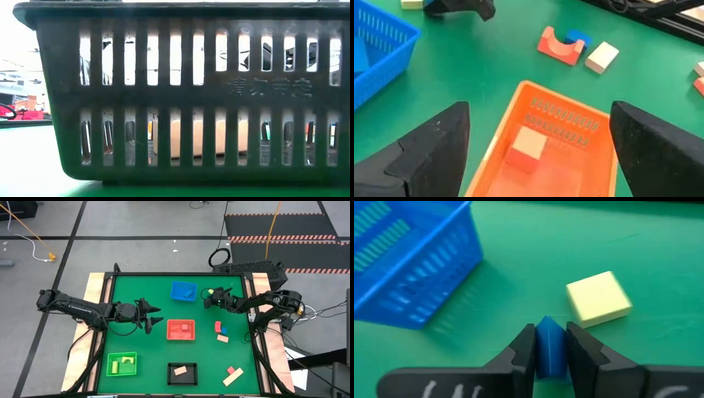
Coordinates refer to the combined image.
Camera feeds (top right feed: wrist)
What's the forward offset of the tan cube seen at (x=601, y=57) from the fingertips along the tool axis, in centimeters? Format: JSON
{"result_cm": 34.8}
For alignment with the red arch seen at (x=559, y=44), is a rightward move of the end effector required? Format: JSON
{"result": true}
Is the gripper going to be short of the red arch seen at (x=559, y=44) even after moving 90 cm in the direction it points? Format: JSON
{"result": false}
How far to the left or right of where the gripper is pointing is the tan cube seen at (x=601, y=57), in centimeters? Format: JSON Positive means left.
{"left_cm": -12.5}
